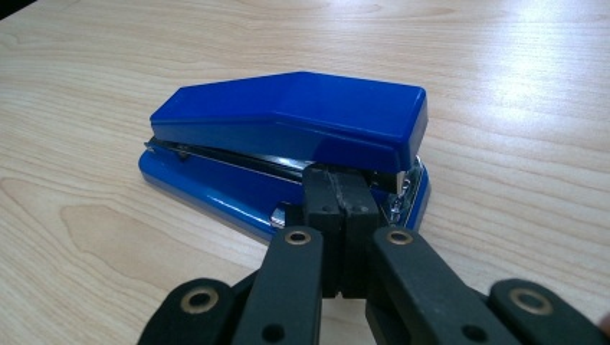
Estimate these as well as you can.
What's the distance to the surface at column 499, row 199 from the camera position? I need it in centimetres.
About 12.3 cm
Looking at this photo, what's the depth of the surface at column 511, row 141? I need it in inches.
About 5.5 in
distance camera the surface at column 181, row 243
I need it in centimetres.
About 13.5 cm
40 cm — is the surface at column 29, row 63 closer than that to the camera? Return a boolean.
True
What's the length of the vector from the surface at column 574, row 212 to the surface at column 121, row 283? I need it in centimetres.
About 17.9 cm
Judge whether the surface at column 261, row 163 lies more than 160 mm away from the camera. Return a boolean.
False
